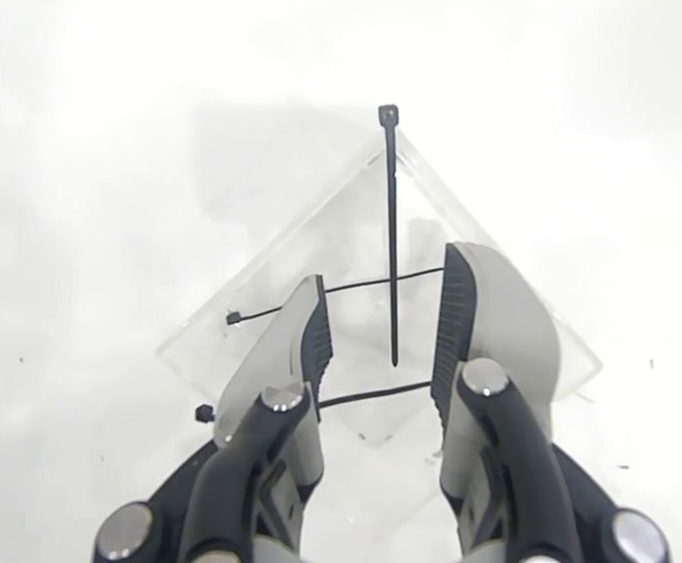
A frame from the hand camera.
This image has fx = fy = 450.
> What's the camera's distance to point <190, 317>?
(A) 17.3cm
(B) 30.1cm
A
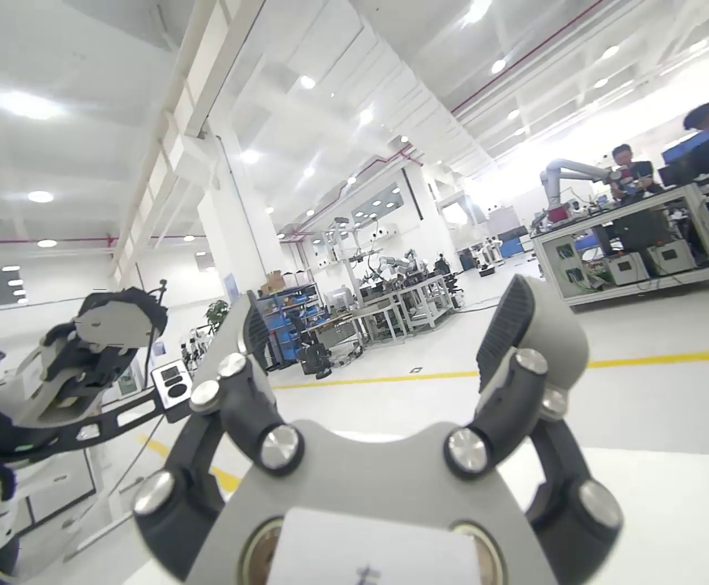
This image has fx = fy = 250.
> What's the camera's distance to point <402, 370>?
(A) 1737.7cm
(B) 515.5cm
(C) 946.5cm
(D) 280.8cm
D
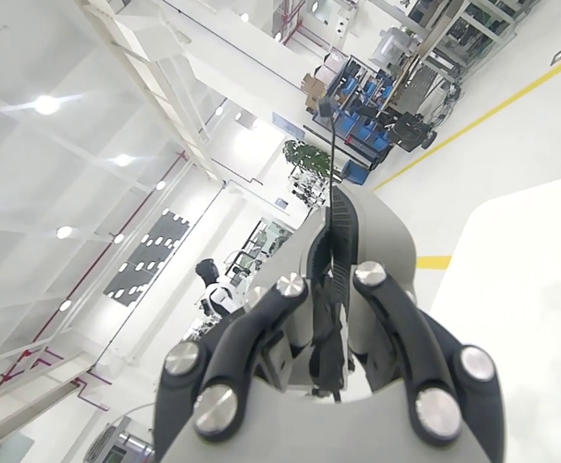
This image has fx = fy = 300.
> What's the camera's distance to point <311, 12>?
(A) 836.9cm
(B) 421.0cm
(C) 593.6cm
C
